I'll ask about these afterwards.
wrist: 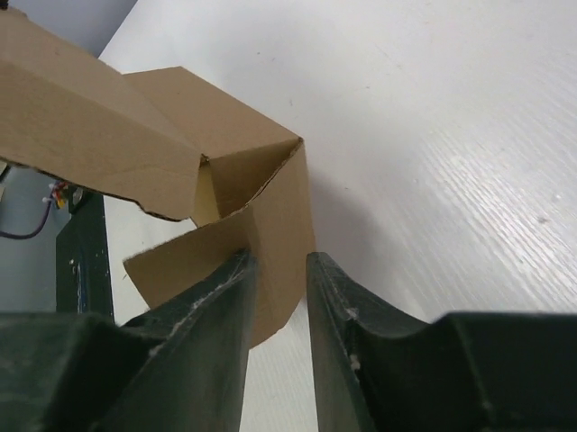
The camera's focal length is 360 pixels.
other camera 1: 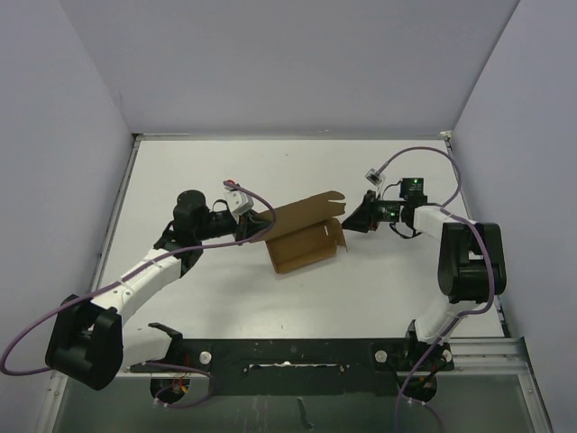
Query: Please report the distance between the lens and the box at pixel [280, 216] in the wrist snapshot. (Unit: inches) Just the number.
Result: 6.3
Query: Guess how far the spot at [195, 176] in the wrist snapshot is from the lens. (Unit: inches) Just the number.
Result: 5.0
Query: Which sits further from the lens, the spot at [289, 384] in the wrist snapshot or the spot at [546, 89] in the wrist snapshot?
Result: spot at [289, 384] in the wrist snapshot
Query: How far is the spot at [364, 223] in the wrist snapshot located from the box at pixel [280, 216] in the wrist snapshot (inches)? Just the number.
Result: 3.8
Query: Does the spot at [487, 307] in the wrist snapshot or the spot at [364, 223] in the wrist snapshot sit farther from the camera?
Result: spot at [364, 223] in the wrist snapshot
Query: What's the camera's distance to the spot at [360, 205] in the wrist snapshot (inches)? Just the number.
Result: 9.6
